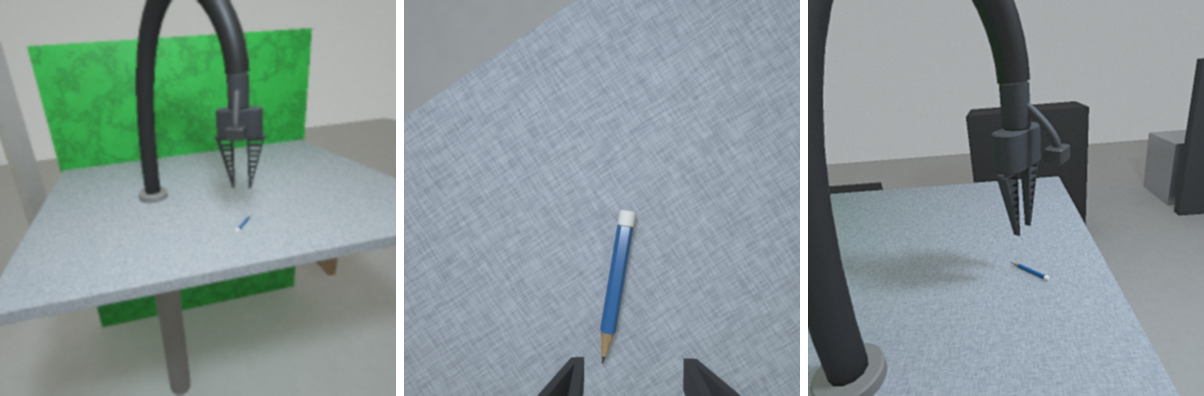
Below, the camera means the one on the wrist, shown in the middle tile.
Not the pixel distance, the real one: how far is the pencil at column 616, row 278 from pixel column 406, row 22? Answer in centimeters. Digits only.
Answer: 120.1
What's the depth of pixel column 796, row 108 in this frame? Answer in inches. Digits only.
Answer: 8.7
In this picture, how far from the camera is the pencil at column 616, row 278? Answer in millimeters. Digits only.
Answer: 220
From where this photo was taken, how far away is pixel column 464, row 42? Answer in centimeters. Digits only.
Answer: 111.1
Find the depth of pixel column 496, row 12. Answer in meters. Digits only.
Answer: 1.105
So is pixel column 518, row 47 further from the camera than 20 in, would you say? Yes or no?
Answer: No.
